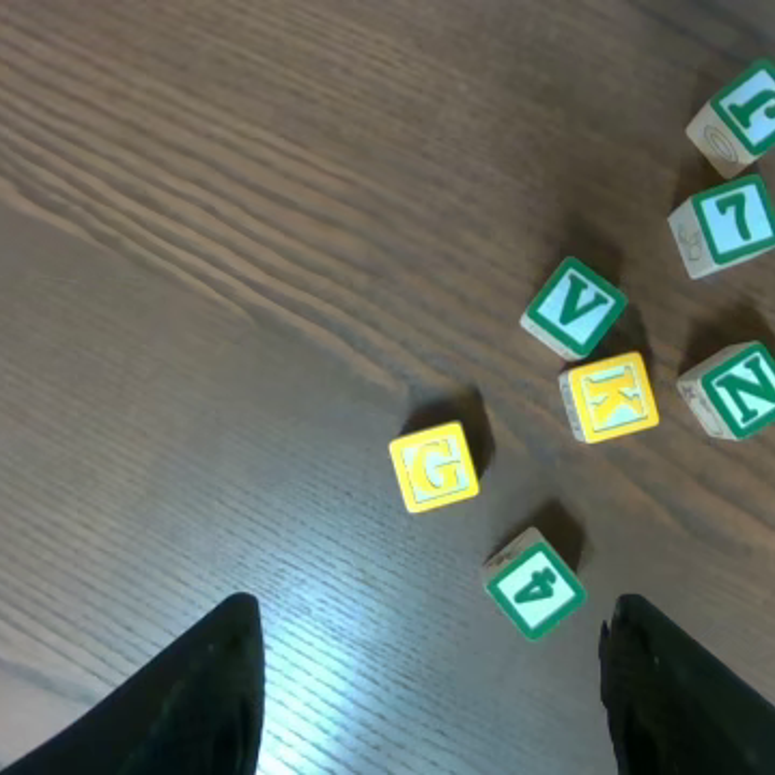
Suppose a toy car drives from the green-framed cube located at (578, 304) straight to the photo's left side. Does it have to cross the middle of the photo?
(a) yes (b) no
(a) yes
Is the left half of the image free of the green-framed cube located at (578, 304)?
(a) yes (b) no
(a) yes
If you cropped rows off the top of the photo one at a time, which of the green-framed cube located at (578, 304) or the yellow-topped cube located at (433, 463) would disappear first?
(a) the green-framed cube (b) the yellow-topped cube
(a) the green-framed cube
